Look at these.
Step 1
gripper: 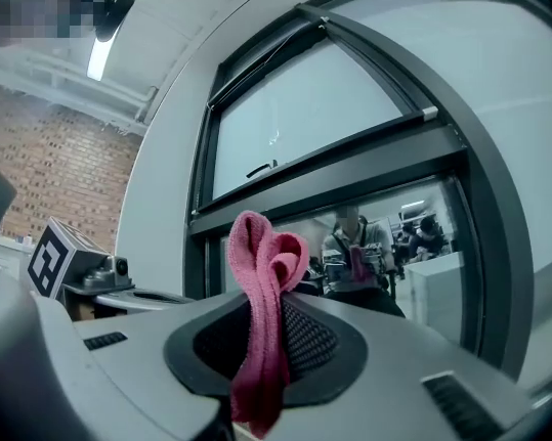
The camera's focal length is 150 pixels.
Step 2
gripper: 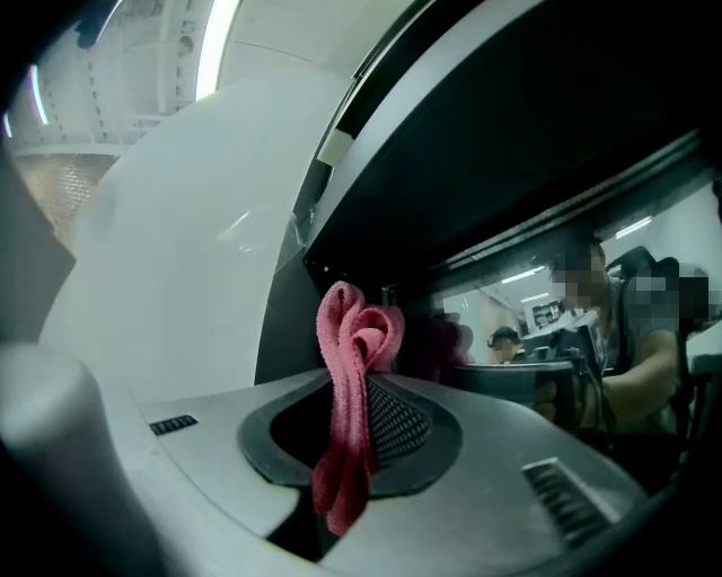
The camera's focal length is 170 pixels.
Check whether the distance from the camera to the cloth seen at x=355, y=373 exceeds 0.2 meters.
nope
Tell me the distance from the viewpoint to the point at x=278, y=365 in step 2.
0.103 meters
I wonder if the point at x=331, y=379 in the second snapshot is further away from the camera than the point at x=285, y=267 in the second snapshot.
nope
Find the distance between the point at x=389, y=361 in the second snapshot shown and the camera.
0.102 meters
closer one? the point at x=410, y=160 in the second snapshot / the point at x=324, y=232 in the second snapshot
the point at x=410, y=160 in the second snapshot
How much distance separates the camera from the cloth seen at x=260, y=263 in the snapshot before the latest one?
0.102 meters
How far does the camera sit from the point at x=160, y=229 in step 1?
0.570 meters
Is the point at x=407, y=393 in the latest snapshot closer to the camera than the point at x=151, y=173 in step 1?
yep
